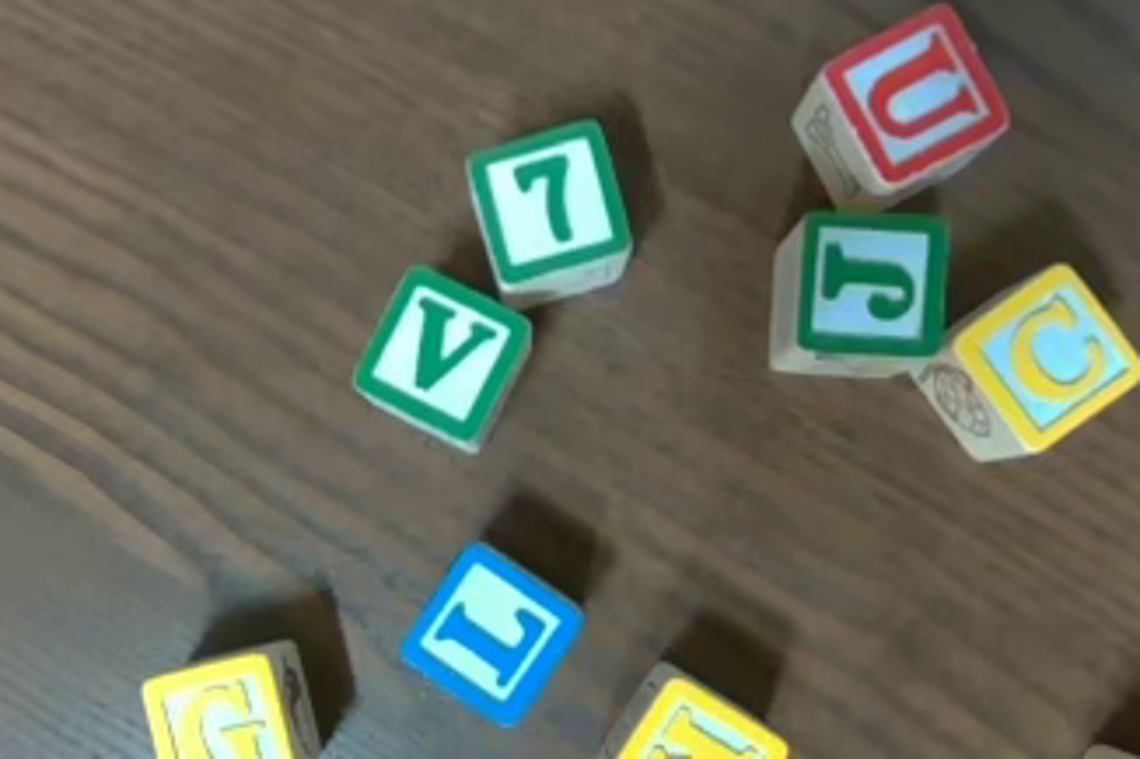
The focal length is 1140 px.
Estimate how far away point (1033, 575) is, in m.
0.266
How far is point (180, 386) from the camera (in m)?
0.283
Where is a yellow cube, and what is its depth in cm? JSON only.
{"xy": [697, 757], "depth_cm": 24.4}
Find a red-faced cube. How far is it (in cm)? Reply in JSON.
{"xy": [900, 113], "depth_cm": 23.8}
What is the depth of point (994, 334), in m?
0.238
